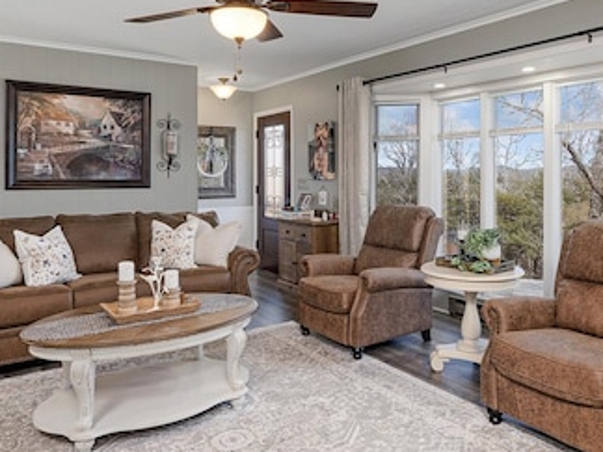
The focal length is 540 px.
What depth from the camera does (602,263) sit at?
2.97 meters

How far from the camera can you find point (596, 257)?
3005 millimetres

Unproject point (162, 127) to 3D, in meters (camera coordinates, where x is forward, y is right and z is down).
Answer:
(5.91, -1.48, -1.10)

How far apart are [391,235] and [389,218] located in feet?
0.52

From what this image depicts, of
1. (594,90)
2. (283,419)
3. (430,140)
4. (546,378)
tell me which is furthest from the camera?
(430,140)

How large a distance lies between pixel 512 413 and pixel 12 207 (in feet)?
15.2

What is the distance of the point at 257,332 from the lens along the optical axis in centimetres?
468

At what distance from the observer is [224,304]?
3.50 m

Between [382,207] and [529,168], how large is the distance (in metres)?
1.34

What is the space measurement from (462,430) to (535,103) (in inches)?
113

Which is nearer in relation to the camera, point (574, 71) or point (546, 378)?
point (546, 378)

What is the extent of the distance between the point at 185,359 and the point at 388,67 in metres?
3.25

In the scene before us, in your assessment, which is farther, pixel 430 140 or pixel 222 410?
pixel 430 140

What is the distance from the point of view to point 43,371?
13.2 ft

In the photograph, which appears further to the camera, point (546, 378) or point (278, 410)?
point (278, 410)

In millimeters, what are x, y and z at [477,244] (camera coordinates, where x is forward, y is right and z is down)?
(3614, 1220, 119)

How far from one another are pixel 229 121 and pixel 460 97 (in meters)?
3.83

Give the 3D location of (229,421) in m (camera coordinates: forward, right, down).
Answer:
(3.11, -0.37, 1.04)

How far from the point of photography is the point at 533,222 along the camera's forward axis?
449 centimetres

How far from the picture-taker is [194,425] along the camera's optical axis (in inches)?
122

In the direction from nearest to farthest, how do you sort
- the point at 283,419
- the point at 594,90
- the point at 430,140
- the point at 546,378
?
the point at 546,378, the point at 283,419, the point at 594,90, the point at 430,140

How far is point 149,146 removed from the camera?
19.1 feet

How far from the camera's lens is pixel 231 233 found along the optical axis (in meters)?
4.99
